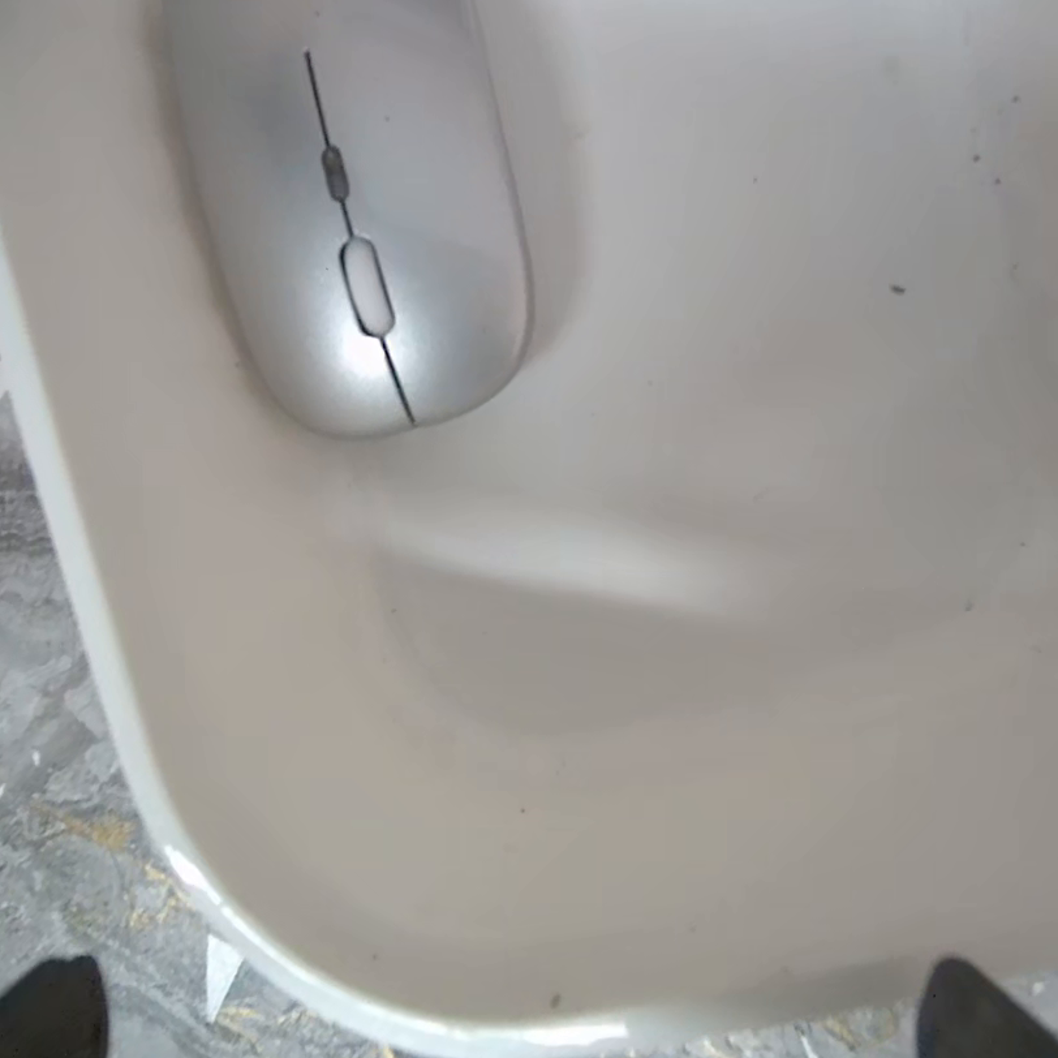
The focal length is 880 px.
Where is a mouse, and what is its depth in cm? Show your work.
Pixel: (347, 115)
Edges: (182, 153), (493, 80)
Size in the image = √((493 − 182)² + (153 − 80)²) = 319 px
Physical size ≈ 5.5 cm
Depth = focal length × physical size ÷ size in the image = 880 × 5.5 ÷ 319 = 15.2 cm
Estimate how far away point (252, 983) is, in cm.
19.2
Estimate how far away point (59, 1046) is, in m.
0.086
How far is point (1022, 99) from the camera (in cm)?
14.6
